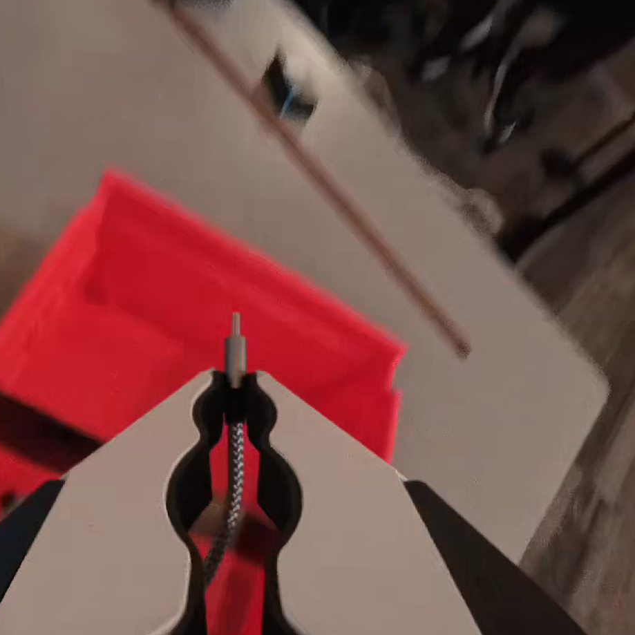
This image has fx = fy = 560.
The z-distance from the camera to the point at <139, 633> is 2.4 in.
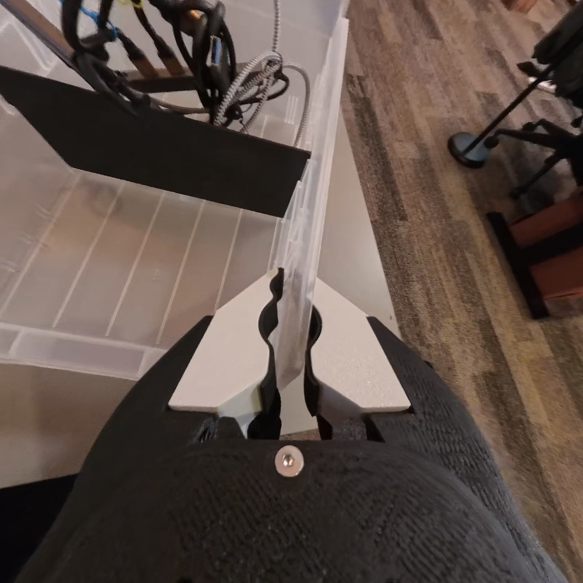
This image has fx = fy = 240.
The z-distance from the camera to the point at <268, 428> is 6.9 in.
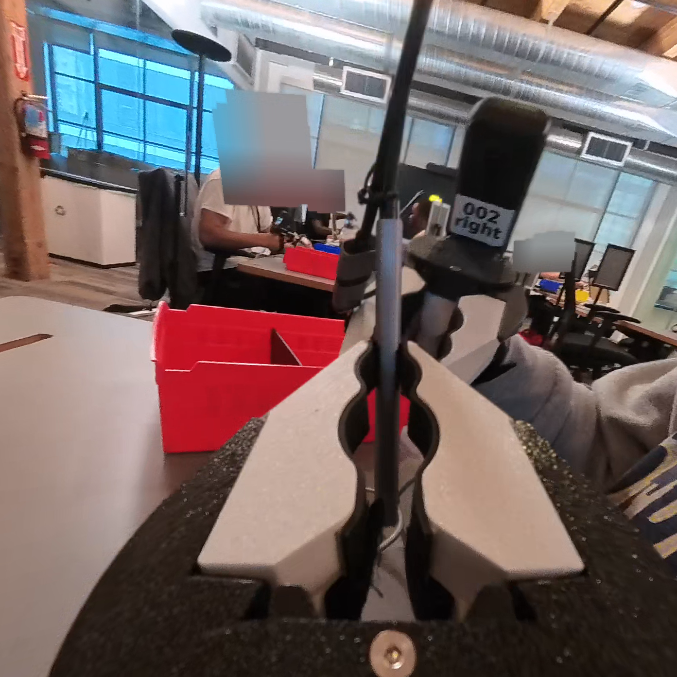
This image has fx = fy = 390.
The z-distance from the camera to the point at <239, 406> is 15.6 in.
